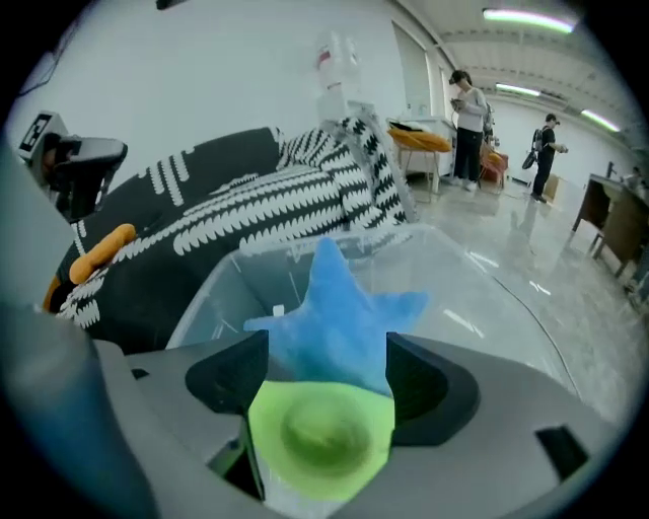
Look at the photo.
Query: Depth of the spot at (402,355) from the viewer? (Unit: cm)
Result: roughly 6.3 centimeters
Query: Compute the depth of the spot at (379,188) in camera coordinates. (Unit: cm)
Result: roughly 43.3 centimeters
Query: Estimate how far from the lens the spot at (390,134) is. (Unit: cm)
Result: roughly 105.4 centimeters
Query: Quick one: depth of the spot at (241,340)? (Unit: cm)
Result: roughly 6.4 centimeters
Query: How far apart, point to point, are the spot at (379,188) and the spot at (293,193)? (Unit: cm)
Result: roughly 26.7 centimeters
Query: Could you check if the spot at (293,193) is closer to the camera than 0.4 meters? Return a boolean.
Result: true
